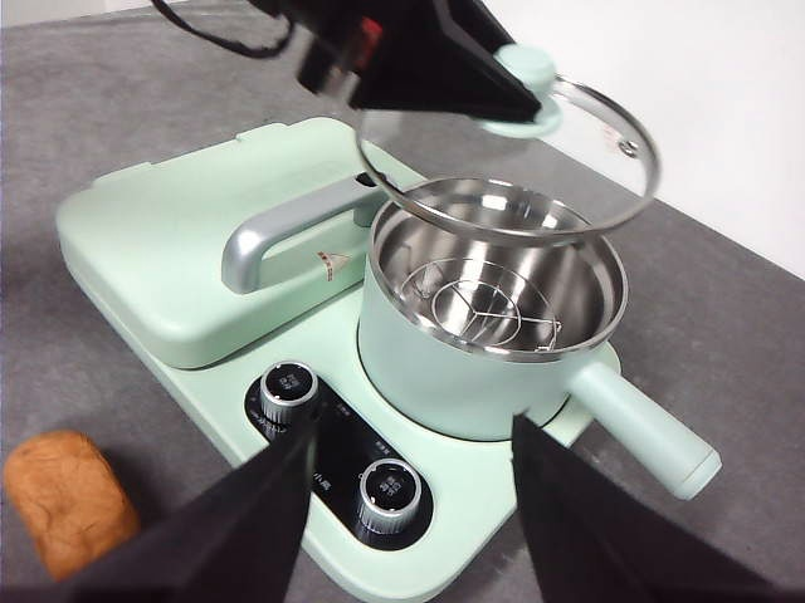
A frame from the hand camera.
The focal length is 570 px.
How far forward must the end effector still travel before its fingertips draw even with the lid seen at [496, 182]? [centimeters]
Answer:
around 29 centimeters
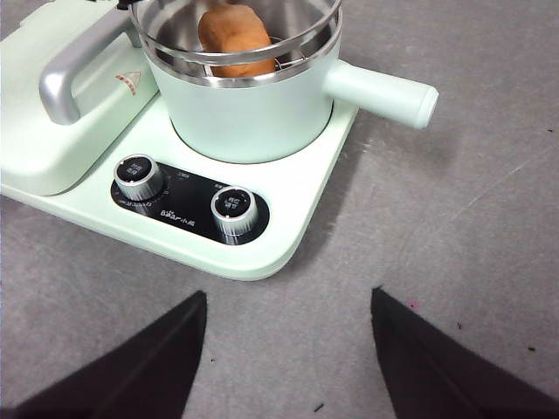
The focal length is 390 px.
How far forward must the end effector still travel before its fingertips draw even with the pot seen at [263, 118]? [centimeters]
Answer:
around 20 centimeters
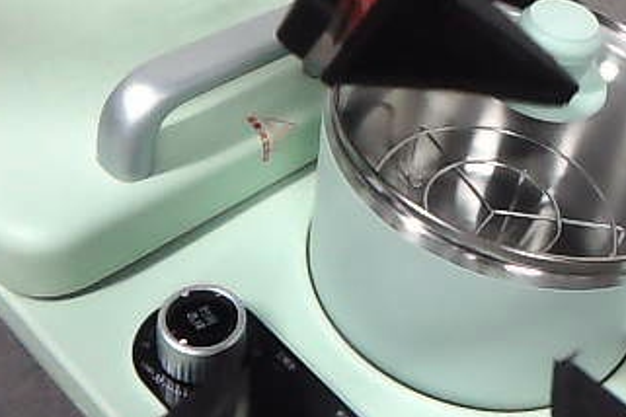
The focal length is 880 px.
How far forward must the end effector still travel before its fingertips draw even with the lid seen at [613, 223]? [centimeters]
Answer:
around 24 centimeters
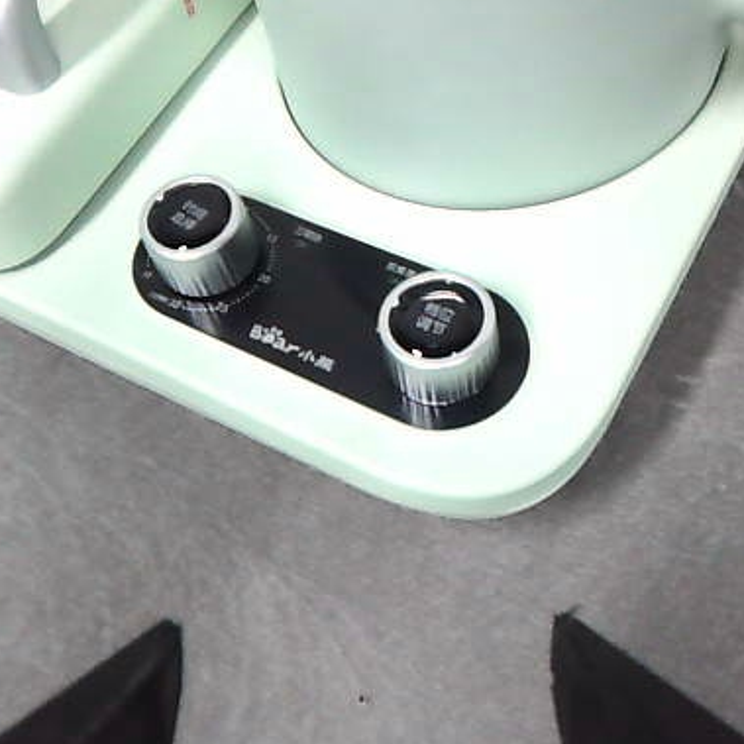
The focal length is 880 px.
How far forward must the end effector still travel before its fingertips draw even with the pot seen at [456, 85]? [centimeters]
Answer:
around 15 centimeters
